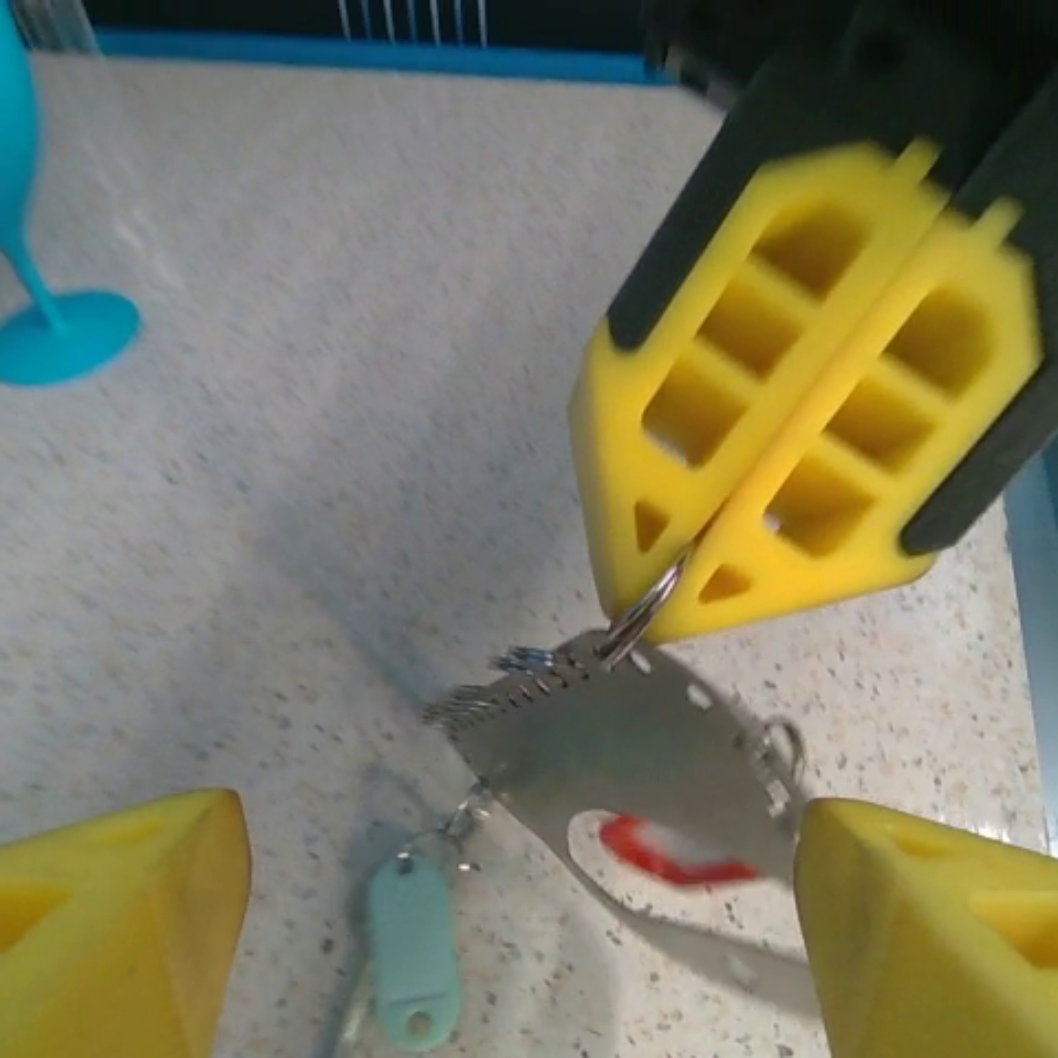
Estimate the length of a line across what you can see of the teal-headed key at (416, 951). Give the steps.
Physical size ~ 2.3 cm
Endpoints: (368, 954), (454, 949)
Size in the image = sqrt((454 - 368)**2 + (954 - 949)**2) = 86 px
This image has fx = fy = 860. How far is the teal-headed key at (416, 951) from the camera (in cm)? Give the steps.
Depth = focal length * physical size / size in the image = 860 * 2.3 / 86 = 23.0 cm
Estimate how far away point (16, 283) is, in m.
0.450
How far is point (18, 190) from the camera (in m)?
0.353
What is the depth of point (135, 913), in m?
0.069
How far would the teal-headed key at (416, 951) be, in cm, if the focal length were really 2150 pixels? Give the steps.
Depth = focal length * physical size / size in the image = 2150 * 2.3 / 86 = 57.5 cm
